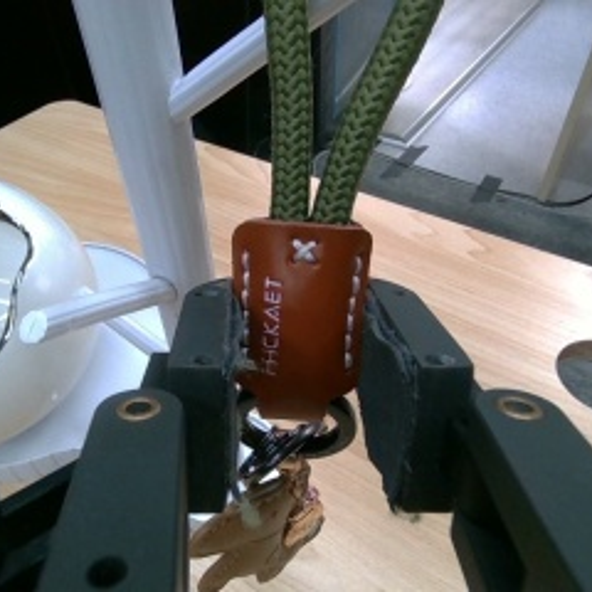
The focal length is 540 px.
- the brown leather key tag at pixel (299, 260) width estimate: 2.0 cm
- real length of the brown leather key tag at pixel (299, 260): 3.4 cm
